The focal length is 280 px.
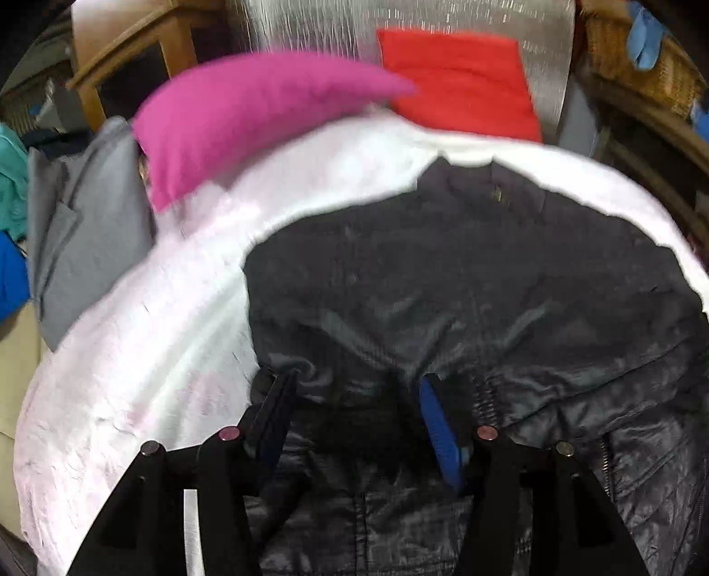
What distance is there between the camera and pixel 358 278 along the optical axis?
0.182 m

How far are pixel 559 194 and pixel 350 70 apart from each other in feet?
1.114

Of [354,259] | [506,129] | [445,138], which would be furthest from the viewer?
[506,129]

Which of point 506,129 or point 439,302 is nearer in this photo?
point 439,302

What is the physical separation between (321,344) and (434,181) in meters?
0.247

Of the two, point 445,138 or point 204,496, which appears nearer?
point 204,496

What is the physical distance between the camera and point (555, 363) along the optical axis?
12.6cm

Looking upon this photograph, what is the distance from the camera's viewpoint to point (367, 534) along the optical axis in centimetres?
10.1

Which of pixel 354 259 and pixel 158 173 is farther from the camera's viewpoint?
pixel 158 173

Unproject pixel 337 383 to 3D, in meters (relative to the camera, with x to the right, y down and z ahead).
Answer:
(-0.009, 0.052, 0.145)

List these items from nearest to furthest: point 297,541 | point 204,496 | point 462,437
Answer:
point 204,496 < point 462,437 < point 297,541

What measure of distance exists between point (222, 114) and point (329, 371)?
0.305 m

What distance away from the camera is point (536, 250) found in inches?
7.47

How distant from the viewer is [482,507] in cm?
4.3

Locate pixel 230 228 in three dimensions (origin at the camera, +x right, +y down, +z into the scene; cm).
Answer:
(-16.7, -8.3, 34.8)

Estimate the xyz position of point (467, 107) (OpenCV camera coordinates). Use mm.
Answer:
(263, -428, 517)

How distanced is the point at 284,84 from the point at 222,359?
321 mm

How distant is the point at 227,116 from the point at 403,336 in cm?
30.6

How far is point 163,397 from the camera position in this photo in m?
0.179

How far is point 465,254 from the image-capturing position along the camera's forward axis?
0.188 m

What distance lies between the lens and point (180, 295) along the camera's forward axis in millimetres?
261

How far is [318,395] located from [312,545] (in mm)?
87

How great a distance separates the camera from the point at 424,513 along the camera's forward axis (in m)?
0.105
